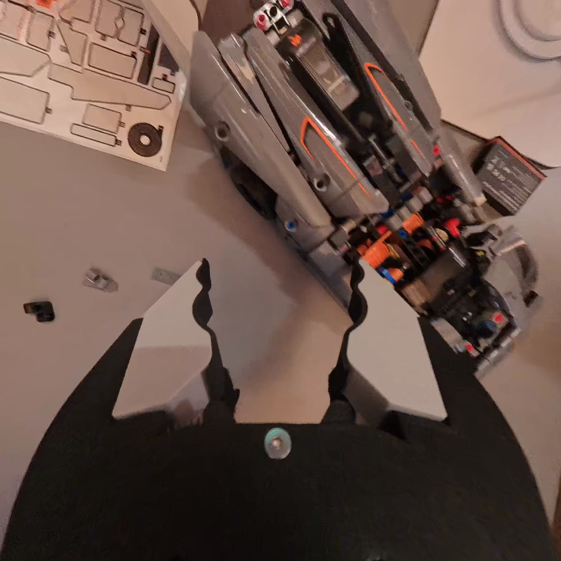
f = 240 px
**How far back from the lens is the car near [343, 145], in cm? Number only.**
12.4

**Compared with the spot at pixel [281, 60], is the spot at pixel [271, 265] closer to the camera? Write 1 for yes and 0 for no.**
0

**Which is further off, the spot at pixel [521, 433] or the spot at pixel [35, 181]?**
spot at pixel [521, 433]

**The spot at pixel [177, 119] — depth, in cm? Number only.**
18.0

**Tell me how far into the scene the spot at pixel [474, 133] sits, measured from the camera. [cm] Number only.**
19.9

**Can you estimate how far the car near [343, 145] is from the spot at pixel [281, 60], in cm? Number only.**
5.0

